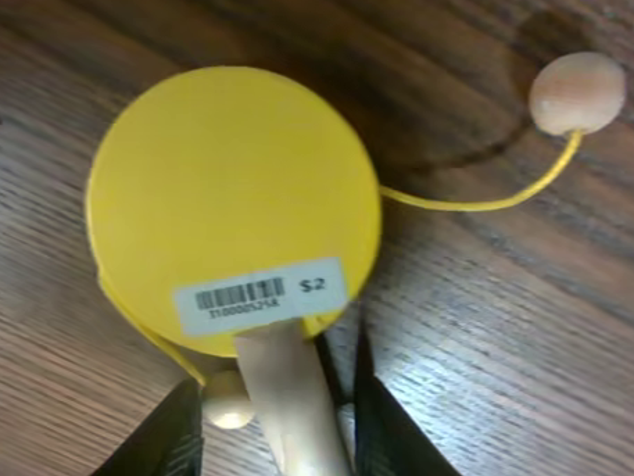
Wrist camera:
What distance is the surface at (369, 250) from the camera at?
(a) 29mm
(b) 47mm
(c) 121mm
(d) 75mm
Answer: (d) 75mm
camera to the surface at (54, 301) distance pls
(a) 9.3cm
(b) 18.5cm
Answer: (a) 9.3cm
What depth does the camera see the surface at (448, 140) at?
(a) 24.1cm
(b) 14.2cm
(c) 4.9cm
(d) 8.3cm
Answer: (d) 8.3cm
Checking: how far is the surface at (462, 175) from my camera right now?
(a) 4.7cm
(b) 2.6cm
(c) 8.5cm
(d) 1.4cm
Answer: (c) 8.5cm
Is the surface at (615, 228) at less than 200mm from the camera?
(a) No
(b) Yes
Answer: (b) Yes
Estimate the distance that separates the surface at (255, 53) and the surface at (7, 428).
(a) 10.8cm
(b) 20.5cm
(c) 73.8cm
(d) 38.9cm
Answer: (a) 10.8cm
